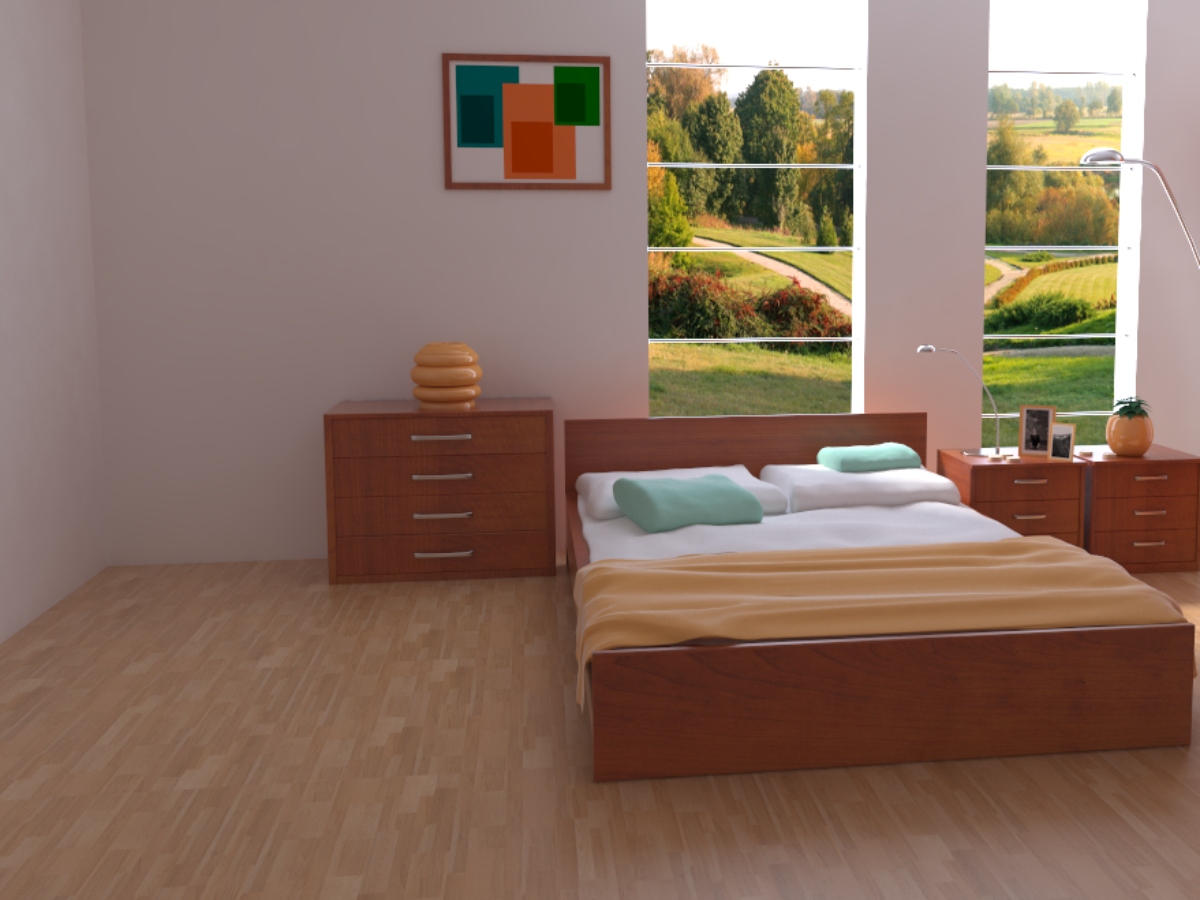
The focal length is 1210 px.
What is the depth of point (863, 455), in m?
4.469
